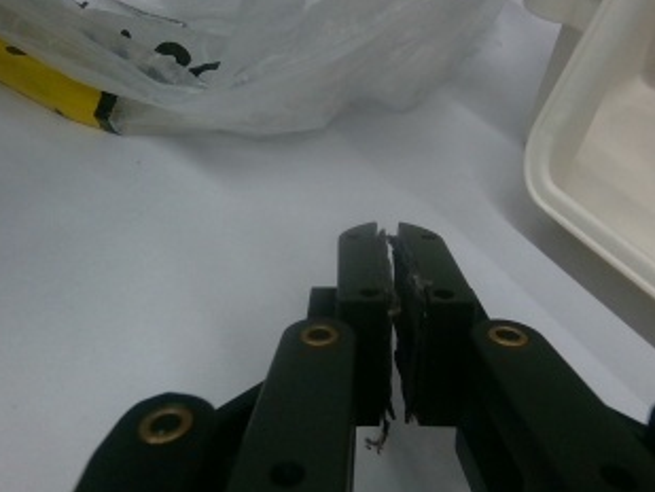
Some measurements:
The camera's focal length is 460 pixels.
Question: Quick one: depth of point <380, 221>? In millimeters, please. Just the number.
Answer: 154

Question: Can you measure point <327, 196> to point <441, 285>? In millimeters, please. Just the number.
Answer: 88

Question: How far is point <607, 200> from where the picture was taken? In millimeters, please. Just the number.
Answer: 161

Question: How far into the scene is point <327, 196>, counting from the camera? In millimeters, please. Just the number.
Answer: 160

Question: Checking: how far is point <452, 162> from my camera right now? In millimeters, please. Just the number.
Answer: 173

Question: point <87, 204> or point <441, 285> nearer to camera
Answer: point <441, 285>

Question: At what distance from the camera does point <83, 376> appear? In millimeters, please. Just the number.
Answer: 117

